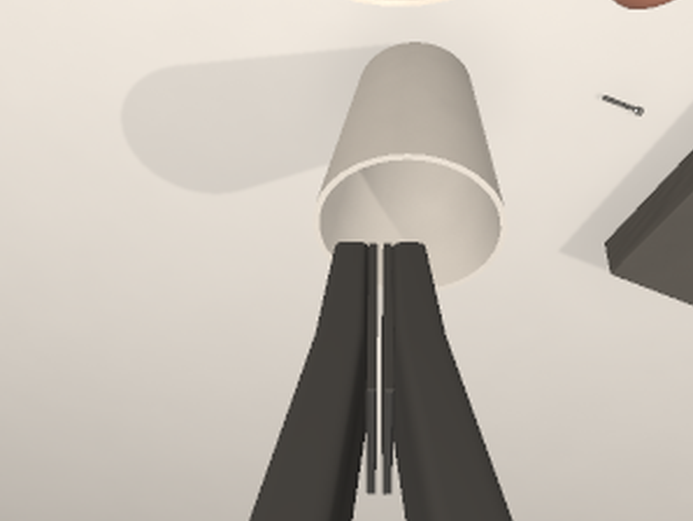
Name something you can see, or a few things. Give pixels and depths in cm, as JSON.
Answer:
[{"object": "cup", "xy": [415, 198], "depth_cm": 43.6}]

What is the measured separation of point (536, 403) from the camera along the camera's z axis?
64.3 cm

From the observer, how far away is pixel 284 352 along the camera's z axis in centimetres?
62.4

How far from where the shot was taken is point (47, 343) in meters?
0.641

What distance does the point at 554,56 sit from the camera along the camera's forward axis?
1.392 ft

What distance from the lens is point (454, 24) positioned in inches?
16.35

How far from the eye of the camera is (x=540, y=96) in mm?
442

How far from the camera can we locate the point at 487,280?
1.804 ft

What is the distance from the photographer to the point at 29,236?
21.91 inches
